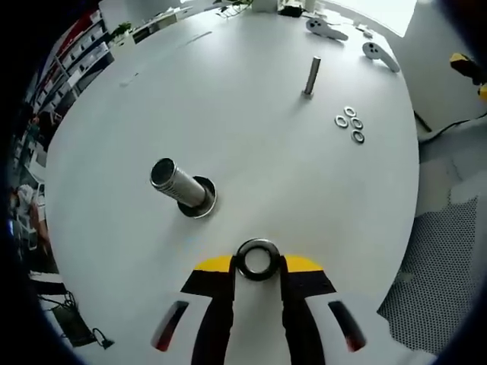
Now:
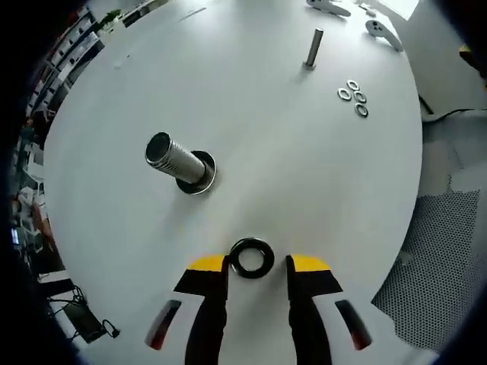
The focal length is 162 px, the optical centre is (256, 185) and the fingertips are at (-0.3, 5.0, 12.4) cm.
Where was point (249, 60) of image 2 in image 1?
[250, 87]
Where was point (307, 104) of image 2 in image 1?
[304, 132]
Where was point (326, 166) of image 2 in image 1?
[324, 192]
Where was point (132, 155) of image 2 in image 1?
[134, 173]
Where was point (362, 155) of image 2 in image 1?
[359, 180]
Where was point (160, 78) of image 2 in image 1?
[164, 101]
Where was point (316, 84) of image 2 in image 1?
[313, 112]
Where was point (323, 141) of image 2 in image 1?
[320, 168]
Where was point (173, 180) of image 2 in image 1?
[174, 203]
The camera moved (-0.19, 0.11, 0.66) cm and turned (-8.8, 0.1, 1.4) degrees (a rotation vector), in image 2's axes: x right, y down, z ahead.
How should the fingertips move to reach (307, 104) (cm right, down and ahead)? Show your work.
Same point in image 1: (304, 132)
Lens distortion: too large to triangulate
Estimated depth ≈ 14.6 cm
Right of the camera ≈ 5.2 cm
Down from the camera ≈ -8.3 cm
From the fingertips = (right, down, depth) − fingertips = (5.2, -8.3, 14.6) − (-0.3, 5.0, 12.4) = (5.5, -13.3, 2.2) cm
Would the fingertips close on that exact spot? no
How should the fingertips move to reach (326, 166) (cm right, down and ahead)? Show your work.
Same point in image 1: (324, 192)
Lens distortion: small
Corrected for the turn = (324, 192) rotated by (8.8, -0.1, -1.4) degrees = (324, 165)
Shift in x = 324 − 326 = -2 px, too small to triangulate
Estimated depth ≈ 13.5 cm
Right of the camera ≈ 6.3 cm
Down from the camera ≈ -1.7 cm
From the fingertips = (right, down, depth) − fingertips = (6.3, -1.7, 13.5) − (-0.3, 5.0, 12.4) = (6.6, -6.7, 1.1) cm
Would the fingertips close on that exact spot? no
